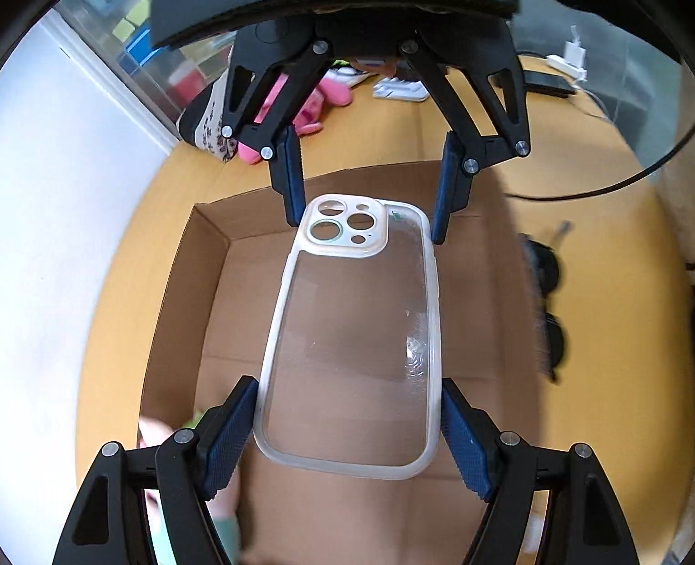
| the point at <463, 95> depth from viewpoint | 382 millimetres |
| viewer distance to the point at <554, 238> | 237 millimetres |
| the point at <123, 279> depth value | 482 millimetres |
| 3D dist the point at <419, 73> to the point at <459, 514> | 291 millimetres |
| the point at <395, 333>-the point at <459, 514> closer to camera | the point at <395, 333> |
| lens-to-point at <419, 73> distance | 88 millimetres |
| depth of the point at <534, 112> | 322 millimetres |
